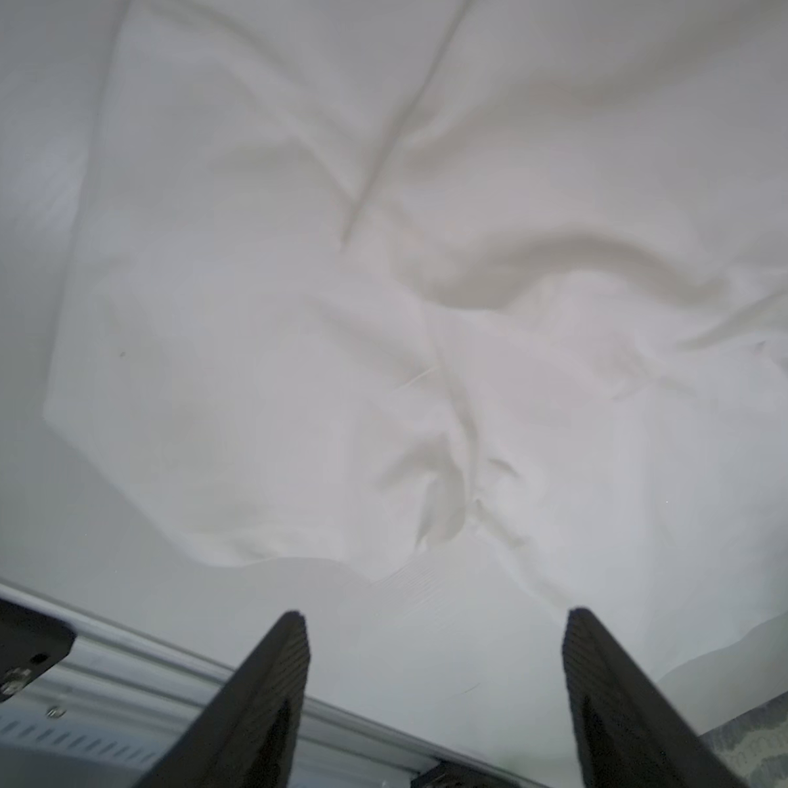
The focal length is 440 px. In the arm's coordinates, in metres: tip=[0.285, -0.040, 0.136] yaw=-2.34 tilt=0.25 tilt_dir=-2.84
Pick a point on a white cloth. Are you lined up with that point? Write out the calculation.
White cloth: at (587, 280)
Going straight down, the gripper lands at: (376, 342)
Offset right in the image ≈ 0.099 m
Offset up in the image ≈ 0.018 m
Image right, in the arm's axes = (cos(yaw), sin(yaw)) = (cos(-2.34), sin(-2.34)) = (-0.696, -0.718)
Image up, in the arm's axes = (-sin(yaw), cos(yaw)) = (0.718, -0.696)
Move = offset right · image right + offset up · image up = 0.099 · (-0.696, -0.718) + 0.018 · (0.718, -0.696) = (-0.056, -0.084) m
Goal = tip + move = (0.285, -0.040) + (-0.056, -0.084) = (0.229, -0.124) m
Distance to move = √((-0.056)² + (-0.084)²) = 0.101 m
Lined up (within 0.02 m)? 0.101 ≥ 0.02, so no
